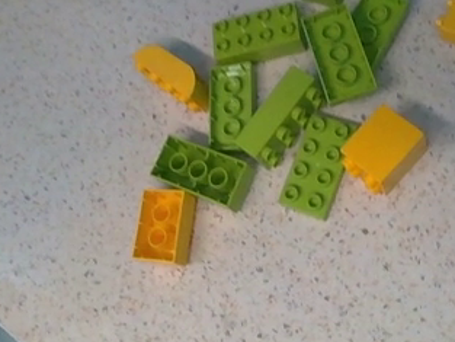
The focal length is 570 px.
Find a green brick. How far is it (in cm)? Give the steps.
Location: (218, 178)
Endpoints: (160, 154), (248, 189)
Apparent size = √((248 − 160)² + (189 − 154)²) = 95 px
Physical size ≈ 6.8 cm
Distance from the camera = focal length × physical size ÷ apparent size = 570 × 6.8 ÷ 95 = 40.8 cm
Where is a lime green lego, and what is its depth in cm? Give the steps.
Location: (231, 80)
Endpoints: (232, 64), (232, 150)
Apparent size = 150 − 64 = 86 px
Physical size ≈ 6.3 cm
Distance from the camera = focal length × physical size ÷ apparent size = 570 × 6.3 ÷ 86 = 41.8 cm
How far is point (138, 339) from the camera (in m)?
0.376
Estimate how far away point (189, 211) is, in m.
0.382
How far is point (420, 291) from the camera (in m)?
0.324
